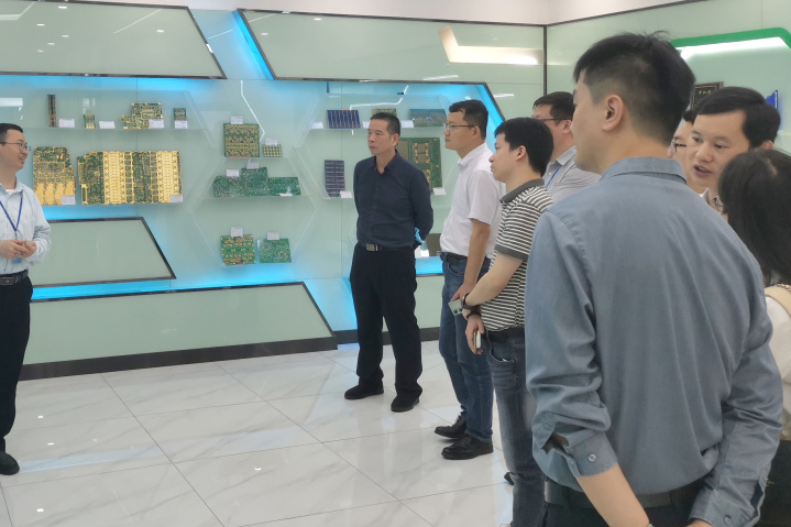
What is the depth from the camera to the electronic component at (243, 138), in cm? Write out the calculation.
Opposite edges: (223, 140), (259, 140)
Real span parallel to the image plane ≈ 26.1 cm
Apparent span = 259 - 223 = 36 px
Focal length ≈ 930 px
Distance from the camera = focal length · real span / apparent span = 930 · 26.1 / 36 = 674.2 cm
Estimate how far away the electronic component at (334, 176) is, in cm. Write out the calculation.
Opposite edges: (334, 159), (335, 197)
Real span parallel to the image plane ≈ 28.2 cm
Apparent span = √((335 - 334)² + (197 - 159)²) = 38 px
Distance from the camera = focal length · real span / apparent span = 930 · 28.2 / 38 = 690.2 cm
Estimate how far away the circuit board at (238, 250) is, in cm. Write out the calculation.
Opposite edges: (220, 250), (255, 250)
Real span parallel to the image plane ≈ 24.7 cm
Apparent span = 255 - 220 = 35 px
Distance from the camera = focal length · real span / apparent span = 930 · 24.7 / 35 = 656.3 cm
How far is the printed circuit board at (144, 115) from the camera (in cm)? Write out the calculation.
Opposite edges: (120, 118), (163, 117)
Real span parallel to the image plane ≈ 29.6 cm
Apparent span = √((163 - 120)² + (118 - 117)²) = 43 px
Distance from the camera = focal length · real span / apparent span = 930 · 29.6 / 43 = 640.2 cm
